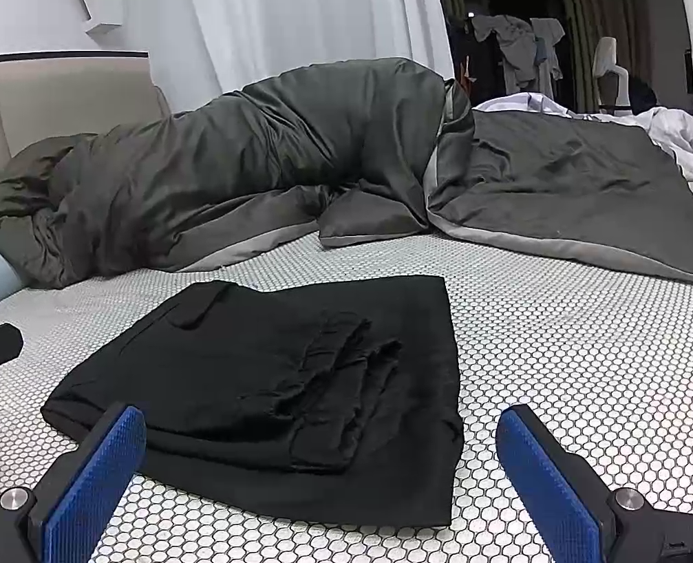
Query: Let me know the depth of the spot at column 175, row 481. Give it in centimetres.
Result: About 26.8 cm.
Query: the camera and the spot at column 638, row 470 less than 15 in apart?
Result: yes
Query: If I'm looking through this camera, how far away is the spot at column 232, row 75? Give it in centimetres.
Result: About 186.5 cm from the camera.
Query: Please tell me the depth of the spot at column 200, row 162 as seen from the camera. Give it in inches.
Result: About 32.6 in from the camera.
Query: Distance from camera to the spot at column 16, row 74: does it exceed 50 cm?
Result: yes
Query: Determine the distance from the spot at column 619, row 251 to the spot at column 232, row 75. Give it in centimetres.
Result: About 190.3 cm, straight-line.
